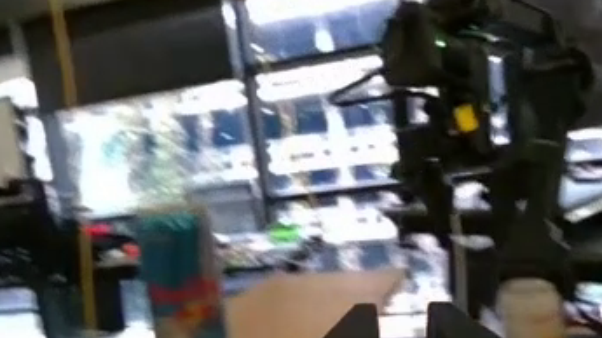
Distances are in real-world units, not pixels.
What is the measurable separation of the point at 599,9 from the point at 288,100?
2.459 m

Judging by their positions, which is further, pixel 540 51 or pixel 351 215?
pixel 351 215

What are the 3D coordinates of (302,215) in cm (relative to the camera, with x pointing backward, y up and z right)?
(-349.1, -28.9, 1.6)

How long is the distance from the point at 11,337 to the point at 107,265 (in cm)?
177.2

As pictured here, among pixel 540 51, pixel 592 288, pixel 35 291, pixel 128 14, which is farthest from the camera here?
pixel 128 14

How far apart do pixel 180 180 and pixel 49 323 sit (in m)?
1.225

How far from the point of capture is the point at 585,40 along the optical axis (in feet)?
3.511

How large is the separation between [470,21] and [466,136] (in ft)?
0.367

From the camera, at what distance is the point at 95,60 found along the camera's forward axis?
3749 millimetres

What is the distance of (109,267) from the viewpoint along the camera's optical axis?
8.119 ft

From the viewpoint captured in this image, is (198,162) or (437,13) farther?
(198,162)

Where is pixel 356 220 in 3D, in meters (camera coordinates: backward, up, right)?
(-3.410, -0.315, 0.343)

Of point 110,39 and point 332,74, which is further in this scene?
point 110,39

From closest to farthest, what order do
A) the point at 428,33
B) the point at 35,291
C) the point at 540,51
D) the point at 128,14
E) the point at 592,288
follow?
the point at 428,33 < the point at 540,51 < the point at 592,288 < the point at 35,291 < the point at 128,14

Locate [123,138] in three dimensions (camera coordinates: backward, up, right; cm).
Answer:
(-374.1, 18.6, -112.8)

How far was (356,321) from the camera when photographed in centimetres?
9.4

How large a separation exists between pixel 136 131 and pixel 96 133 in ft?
0.927

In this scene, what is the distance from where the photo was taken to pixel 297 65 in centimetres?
344.1

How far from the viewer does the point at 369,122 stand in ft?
11.002

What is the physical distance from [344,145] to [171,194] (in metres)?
1.157

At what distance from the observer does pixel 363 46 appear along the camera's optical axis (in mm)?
3331

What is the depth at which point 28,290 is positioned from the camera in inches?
100.07

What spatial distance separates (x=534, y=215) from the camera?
527 mm
